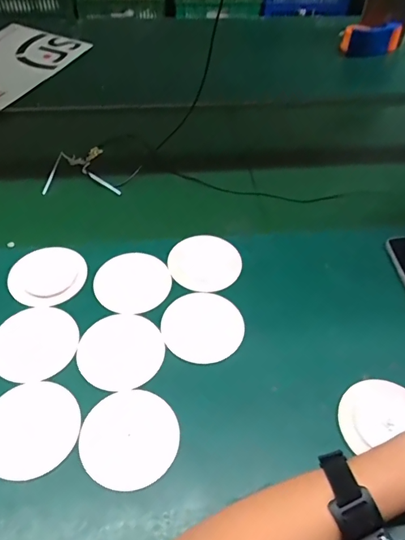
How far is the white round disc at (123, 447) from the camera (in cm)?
45.7
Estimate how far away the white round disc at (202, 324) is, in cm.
54.5
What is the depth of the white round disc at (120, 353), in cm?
52.3
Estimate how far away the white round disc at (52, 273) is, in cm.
58.5
